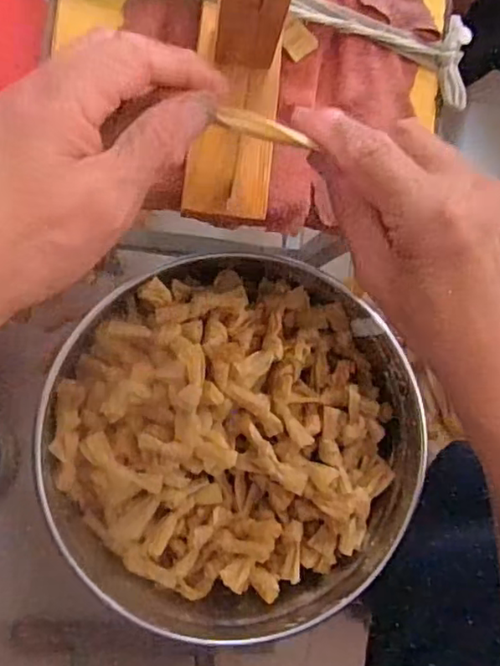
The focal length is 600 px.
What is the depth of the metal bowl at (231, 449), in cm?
48.2
